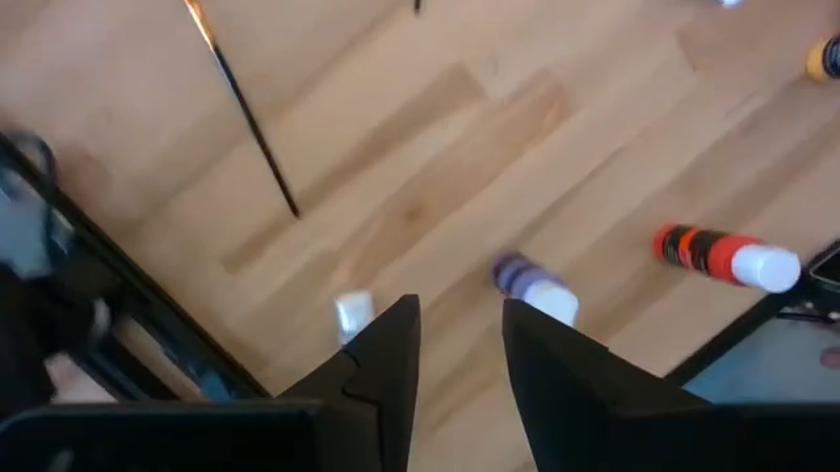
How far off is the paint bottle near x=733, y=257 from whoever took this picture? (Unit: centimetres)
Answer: 27.1
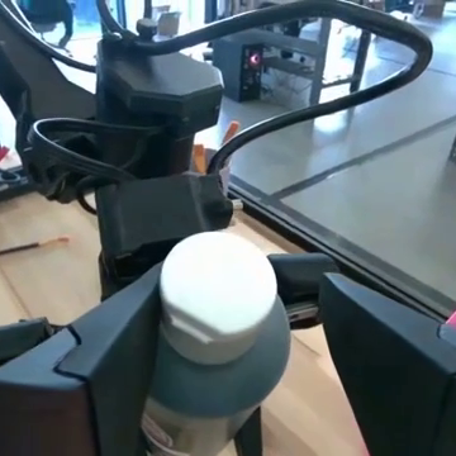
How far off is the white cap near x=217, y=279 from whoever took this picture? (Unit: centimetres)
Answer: 9.4
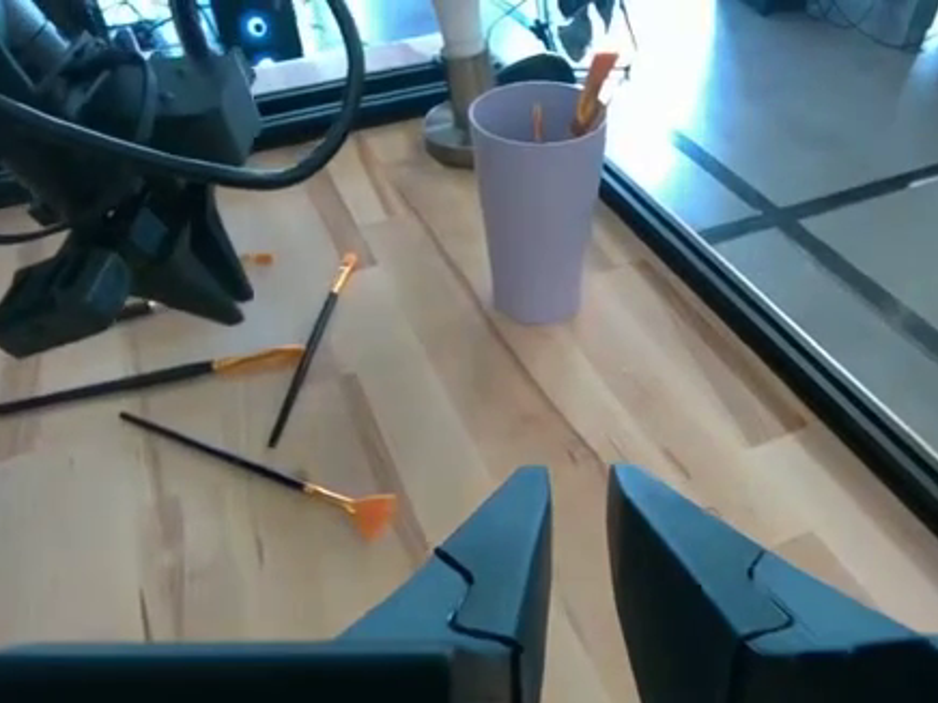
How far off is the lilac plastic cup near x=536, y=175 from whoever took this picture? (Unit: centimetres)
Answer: 36.9
